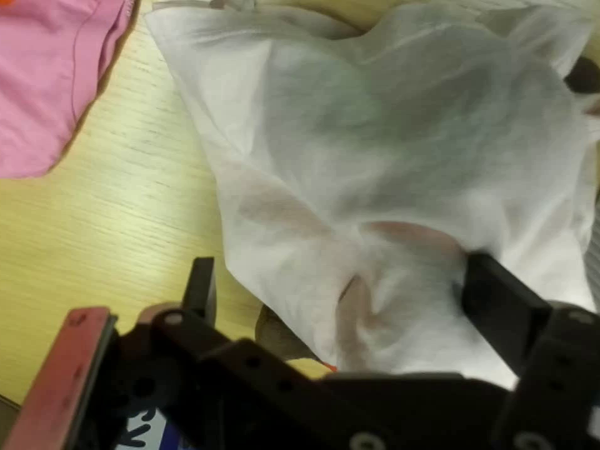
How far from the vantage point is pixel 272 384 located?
0.082 meters

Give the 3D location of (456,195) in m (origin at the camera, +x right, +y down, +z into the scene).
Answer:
(0.050, -0.009, 0.154)

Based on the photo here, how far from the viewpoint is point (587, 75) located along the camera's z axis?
0.249m

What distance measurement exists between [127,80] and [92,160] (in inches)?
2.18

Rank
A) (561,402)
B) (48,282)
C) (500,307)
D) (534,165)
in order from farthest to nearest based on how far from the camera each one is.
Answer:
(48,282) → (534,165) → (500,307) → (561,402)

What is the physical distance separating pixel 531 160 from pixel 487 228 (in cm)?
2.7

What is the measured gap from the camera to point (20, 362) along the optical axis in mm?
336

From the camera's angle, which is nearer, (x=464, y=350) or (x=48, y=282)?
(x=464, y=350)

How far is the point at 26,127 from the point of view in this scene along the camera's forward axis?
256 mm

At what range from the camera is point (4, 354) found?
333mm

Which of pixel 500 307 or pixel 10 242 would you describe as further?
pixel 10 242

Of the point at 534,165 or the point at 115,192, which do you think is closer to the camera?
the point at 534,165

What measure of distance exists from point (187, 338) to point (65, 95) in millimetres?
204

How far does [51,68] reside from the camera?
9.41 inches

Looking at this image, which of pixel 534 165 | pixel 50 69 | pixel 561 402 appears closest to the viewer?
pixel 561 402

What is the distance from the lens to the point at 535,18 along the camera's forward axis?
0.728 ft

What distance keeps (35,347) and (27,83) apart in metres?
0.199

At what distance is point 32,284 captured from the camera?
30.8cm

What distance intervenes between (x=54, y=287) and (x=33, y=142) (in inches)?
4.21

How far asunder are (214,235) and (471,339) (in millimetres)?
181

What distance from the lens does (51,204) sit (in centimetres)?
28.3

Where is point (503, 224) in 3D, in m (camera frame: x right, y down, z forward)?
(0.066, 0.000, 0.157)

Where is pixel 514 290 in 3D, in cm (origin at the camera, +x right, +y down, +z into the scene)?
(5.8, 1.8, 13.1)
